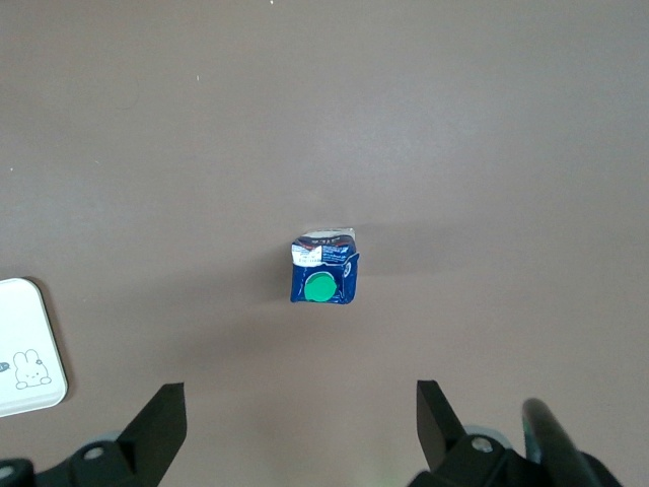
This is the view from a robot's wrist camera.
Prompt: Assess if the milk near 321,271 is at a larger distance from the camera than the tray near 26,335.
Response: no

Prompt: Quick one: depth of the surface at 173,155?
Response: about 60.7 centimetres

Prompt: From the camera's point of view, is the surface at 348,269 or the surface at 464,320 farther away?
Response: the surface at 464,320

